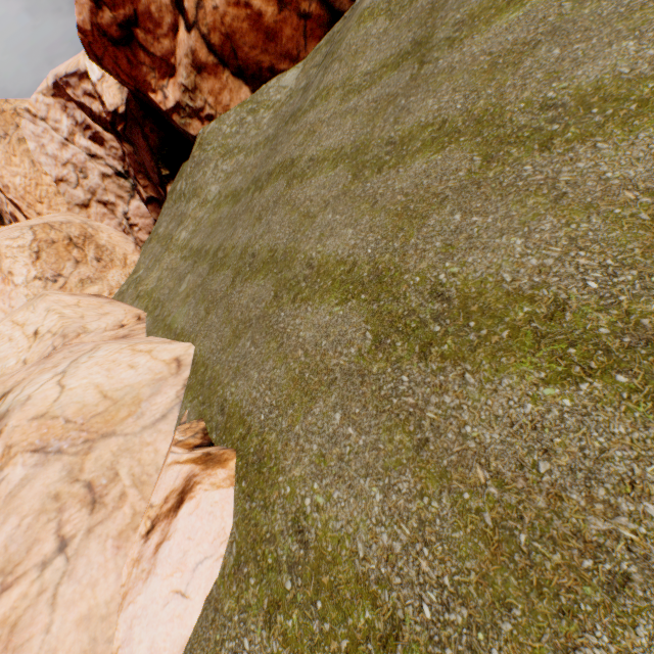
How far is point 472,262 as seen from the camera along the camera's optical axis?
389 cm

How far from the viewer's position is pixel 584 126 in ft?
12.8

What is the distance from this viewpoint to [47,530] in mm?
5766

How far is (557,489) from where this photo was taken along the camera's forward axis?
2408 mm

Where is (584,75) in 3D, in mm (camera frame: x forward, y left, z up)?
(4305, -3383, 3316)

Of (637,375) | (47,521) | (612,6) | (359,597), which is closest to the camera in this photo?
(637,375)

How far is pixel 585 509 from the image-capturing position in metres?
2.27

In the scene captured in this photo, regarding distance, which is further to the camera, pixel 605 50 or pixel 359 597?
pixel 605 50

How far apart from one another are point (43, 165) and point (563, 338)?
224 ft

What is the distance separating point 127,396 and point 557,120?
31.6ft

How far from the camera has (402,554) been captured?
2852 mm

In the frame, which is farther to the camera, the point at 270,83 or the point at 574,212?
the point at 270,83

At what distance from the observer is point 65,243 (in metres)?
21.8

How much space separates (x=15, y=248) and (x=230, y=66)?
17.3 m

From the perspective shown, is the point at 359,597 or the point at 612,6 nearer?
the point at 359,597

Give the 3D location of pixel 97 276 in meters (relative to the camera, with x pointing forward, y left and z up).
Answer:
(22.70, 15.93, 3.51)

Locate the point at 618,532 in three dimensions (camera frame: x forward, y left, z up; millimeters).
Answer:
(2119, -1891, -1334)

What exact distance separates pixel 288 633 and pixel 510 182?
219 inches

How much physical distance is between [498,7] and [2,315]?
28.6 meters

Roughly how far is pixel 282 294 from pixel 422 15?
8.54m

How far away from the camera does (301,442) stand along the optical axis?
13.6 feet

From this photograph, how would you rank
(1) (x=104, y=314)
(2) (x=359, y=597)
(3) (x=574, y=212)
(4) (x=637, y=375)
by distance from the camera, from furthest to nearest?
(1) (x=104, y=314), (3) (x=574, y=212), (2) (x=359, y=597), (4) (x=637, y=375)

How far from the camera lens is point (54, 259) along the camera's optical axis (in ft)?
69.7
